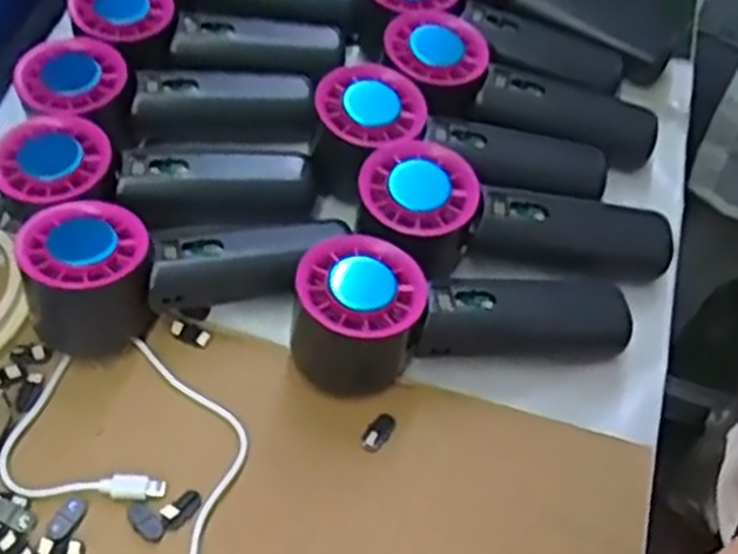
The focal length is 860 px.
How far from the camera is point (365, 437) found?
388 mm

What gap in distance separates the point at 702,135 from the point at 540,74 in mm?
397

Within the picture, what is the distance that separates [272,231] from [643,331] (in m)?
0.194

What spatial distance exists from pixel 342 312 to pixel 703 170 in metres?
0.576

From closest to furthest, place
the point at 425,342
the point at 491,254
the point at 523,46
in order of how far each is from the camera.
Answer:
the point at 425,342
the point at 491,254
the point at 523,46

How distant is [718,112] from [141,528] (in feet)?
2.107

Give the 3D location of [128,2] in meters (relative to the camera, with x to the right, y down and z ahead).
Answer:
(-0.135, -0.154, 0.477)

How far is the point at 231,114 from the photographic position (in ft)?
1.534

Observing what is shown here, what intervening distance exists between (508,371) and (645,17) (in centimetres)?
26.9

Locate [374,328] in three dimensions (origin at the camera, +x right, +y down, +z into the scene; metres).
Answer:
(0.002, 0.022, 0.363)

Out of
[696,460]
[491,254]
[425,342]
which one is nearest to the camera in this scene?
[425,342]

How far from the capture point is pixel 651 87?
0.529 meters

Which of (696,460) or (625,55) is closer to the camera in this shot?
(625,55)

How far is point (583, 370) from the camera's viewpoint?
415mm

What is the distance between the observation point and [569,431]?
0.395 m

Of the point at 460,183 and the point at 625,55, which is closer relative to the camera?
the point at 460,183

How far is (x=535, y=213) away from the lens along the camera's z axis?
0.426 metres

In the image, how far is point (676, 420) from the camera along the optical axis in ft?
3.439

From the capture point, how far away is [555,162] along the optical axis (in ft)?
1.486

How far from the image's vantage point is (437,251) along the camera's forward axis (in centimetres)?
43.6

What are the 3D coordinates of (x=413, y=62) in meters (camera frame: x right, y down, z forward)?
(0.024, -0.114, 0.458)

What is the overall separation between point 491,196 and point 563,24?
0.153 meters

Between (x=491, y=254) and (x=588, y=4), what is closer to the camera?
(x=491, y=254)
